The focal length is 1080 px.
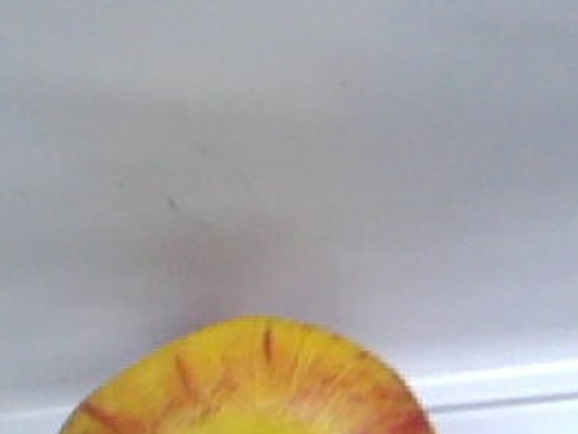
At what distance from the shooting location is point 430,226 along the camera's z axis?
0.210 metres

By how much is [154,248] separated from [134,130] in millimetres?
28

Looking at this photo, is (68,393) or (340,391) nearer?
(340,391)

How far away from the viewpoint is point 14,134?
190 millimetres

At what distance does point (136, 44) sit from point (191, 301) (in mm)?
61

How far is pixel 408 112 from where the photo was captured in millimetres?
191

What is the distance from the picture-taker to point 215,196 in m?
0.202

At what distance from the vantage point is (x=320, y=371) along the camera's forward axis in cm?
17.3

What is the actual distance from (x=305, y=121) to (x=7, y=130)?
2.07 inches

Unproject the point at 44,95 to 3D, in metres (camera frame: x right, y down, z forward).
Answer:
(-0.042, -0.021, 0.186)

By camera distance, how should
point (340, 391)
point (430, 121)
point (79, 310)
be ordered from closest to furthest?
1. point (340, 391)
2. point (430, 121)
3. point (79, 310)

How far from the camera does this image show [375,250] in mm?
213

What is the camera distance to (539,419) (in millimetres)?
241

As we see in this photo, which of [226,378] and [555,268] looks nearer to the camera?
[226,378]

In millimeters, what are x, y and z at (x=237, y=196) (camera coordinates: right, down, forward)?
(-9, -4, 202)

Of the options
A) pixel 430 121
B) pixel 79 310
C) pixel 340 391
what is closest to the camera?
pixel 340 391

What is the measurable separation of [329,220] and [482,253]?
33 millimetres

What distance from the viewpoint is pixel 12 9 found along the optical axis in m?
0.176

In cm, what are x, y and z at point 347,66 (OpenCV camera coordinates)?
(1.0, -2.6, 18.5)

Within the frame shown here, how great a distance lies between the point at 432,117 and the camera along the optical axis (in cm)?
19.2

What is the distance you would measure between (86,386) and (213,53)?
8.7 centimetres

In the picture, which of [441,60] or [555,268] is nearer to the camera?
[441,60]

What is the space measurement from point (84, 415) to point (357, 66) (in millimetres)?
73
